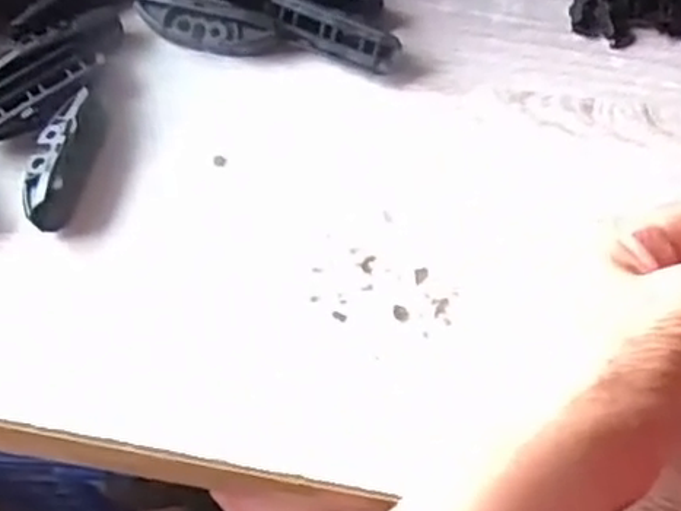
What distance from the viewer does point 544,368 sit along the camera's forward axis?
0.37m

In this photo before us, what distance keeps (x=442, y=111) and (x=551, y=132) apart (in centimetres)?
5.2

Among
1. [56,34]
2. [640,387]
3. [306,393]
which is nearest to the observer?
[640,387]

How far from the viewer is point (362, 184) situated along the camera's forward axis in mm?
417

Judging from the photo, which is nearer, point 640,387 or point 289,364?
point 640,387

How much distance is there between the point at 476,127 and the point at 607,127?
6.1cm

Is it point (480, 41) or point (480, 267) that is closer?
point (480, 267)

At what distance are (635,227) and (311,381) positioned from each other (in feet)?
0.46

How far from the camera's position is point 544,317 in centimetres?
38.3

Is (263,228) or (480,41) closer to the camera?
(263,228)

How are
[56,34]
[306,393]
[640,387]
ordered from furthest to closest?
[56,34] > [306,393] > [640,387]

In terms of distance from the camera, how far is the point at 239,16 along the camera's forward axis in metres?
0.44

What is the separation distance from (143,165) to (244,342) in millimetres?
99

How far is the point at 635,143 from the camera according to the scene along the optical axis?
1.403 feet

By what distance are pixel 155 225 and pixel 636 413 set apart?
22.4cm

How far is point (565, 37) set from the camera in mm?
455

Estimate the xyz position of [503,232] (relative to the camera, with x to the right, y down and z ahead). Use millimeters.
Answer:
(72, -10, 406)

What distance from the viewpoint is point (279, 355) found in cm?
38.3

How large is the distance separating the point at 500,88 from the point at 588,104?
4.2cm

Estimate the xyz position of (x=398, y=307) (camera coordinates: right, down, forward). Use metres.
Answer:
(0.025, 0.022, 0.389)

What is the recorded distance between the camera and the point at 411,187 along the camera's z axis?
0.42 metres

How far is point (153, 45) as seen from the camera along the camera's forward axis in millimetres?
450

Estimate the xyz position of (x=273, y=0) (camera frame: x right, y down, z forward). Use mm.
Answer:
(-33, -125, 445)
